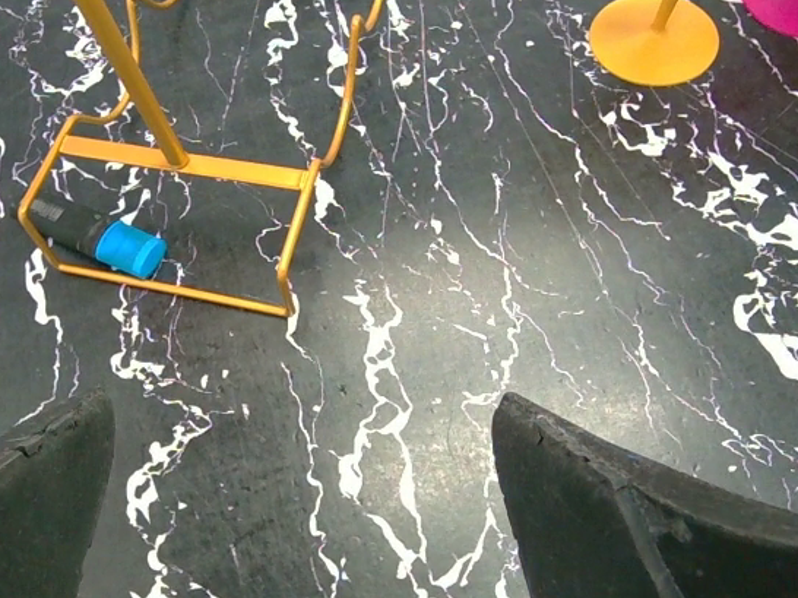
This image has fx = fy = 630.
Question: quick check: the blue cap seen at (x=130, y=249) left or right of the tool tip
(A) left
(B) right
Answer: A

Question: From the tips of the fingers, how far forward along the approach axis is the blue cap seen at (x=130, y=249)?
(A) 1724 millimetres
(B) 181 millimetres
(C) 814 millimetres
(D) 384 millimetres
Answer: B

